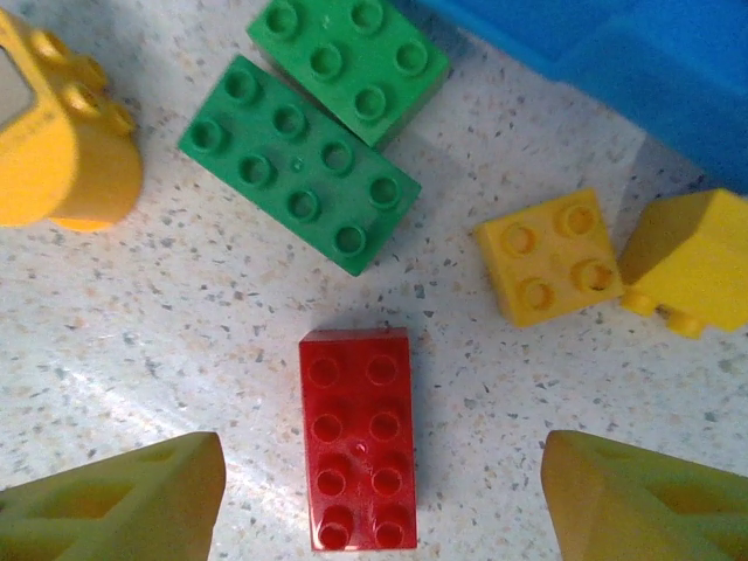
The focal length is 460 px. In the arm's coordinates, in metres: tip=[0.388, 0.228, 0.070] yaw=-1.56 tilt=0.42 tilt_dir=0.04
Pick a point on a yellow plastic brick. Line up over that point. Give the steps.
Yellow plastic brick: pixel (684, 260)
Going straight down, the gripper lands at: (383, 402)
Offset right in the image ≈ 0.078 m
Offset up in the image ≈ 0.039 m
Image right, in the arm's axes = (cos(yaw), sin(yaw)) = (cos(-1.56), sin(-1.56)) = (0.011, -1.000)
Image up, in the arm's axes = (-sin(yaw), cos(yaw)) = (1.000, 0.011)
Move = offset right * image right + offset up * image up = 0.078 * (0.011, -1.000) + 0.039 * (1.000, 0.011) = (0.040, -0.078) m
New position = tip + move = (0.388, 0.228) + (0.040, -0.078) = (0.428, 0.150) m
Length of the move = sqrt(0.040^2 + (-0.078)^2) = 0.088 m
Lined up already (within 0.02 m)? 0.088 >= 0.02, so no
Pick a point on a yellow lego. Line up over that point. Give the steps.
Yellow lego: pixel (549, 257)
Going straight down, the gripper lands at: (383, 402)
Offset right in the image ≈ 0.046 m
Offset up in the image ≈ 0.041 m
Image right, in the arm's axes = (cos(yaw), sin(yaw)) = (cos(-1.56), sin(-1.56)) = (0.011, -1.000)
Image up, in the arm's axes = (-sin(yaw), cos(yaw)) = (1.000, 0.011)
Move = offset right * image right + offset up * image up = 0.046 * (0.011, -1.000) + 0.041 * (1.000, 0.011) = (0.042, -0.046) m
New position = tip + move = (0.388, 0.228) + (0.042, -0.046) = (0.430, 0.182) m
Length of the move = sqrt(0.042^2 + (-0.046)^2) = 0.062 m
Lined up already (within 0.02 m)? 0.062 >= 0.02, so no
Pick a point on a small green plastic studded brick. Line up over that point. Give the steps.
Small green plastic studded brick: pixel (255, 134)
Going straight down, the gripper lands at: (383, 402)
Offset right in the image ≈ -0.035 m
Offset up in the image ≈ 0.075 m
Image right, in the arm's axes = (cos(yaw), sin(yaw)) = (cos(-1.56), sin(-1.56)) = (0.011, -1.000)
Image up, in the arm's axes = (-sin(yaw), cos(yaw)) = (1.000, 0.011)
Move = offset right * image right + offset up * image up = -0.035 * (0.011, -1.000) + 0.075 * (1.000, 0.011) = (0.075, 0.036) m
New position = tip + move = (0.388, 0.228) + (0.075, 0.036) = (0.463, 0.264) m
Length of the move = sqrt(0.075^2 + 0.036^2) = 0.083 m
Lined up already (within 0.02 m)? 0.083 >= 0.02, so no
